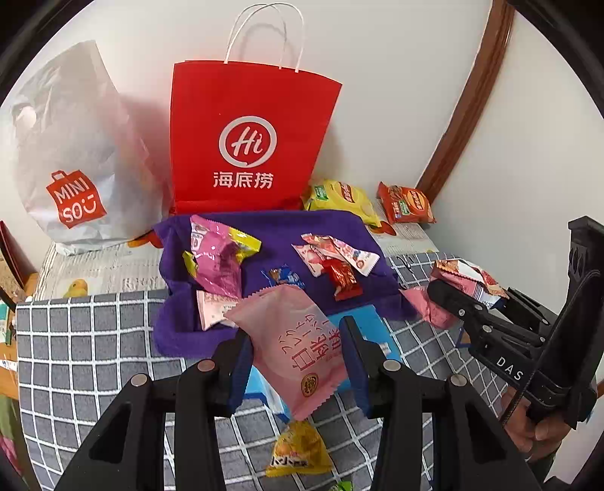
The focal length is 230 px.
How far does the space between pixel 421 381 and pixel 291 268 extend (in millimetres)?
300

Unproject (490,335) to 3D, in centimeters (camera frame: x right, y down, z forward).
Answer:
(11.0, 4.2, 9.3)

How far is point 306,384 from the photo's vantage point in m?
0.101

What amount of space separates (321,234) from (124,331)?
361mm

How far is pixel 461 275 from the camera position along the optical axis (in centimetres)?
13.7

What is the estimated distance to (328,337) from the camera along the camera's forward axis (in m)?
0.110

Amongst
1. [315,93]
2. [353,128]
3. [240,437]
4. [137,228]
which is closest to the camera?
[240,437]

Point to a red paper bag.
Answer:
(249,144)

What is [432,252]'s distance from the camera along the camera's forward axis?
498mm

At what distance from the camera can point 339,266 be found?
34.9 cm

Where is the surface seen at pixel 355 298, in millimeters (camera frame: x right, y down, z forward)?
(89, 57, 351)

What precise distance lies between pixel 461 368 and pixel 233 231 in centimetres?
42.9

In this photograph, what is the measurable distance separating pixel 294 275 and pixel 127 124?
334 mm

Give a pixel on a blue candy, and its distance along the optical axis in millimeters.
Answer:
[283,278], 321 millimeters

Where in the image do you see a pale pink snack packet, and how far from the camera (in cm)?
(295, 340), 10.6 cm

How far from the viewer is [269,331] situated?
0.107 metres

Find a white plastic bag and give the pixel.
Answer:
(71, 162)

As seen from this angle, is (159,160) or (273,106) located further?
(159,160)

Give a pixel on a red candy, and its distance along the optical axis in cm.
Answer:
(345,281), 34.2 cm

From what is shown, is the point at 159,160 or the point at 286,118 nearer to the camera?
the point at 286,118

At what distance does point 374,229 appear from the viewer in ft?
1.684

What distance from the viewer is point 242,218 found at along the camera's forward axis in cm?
37.4

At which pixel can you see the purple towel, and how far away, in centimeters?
(279, 227), 40.2 centimeters
